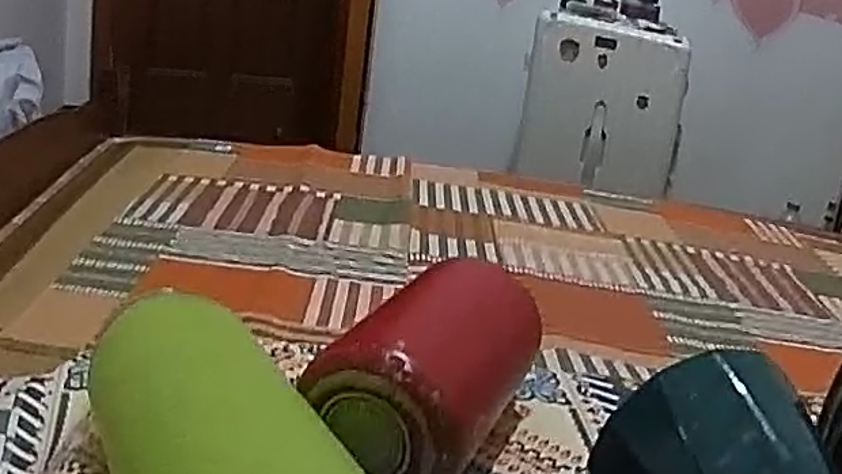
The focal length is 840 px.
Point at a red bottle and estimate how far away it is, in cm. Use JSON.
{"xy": [420, 382], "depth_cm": 24.8}
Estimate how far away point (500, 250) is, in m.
1.045
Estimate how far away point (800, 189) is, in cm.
210.5
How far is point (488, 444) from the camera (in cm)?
31.8
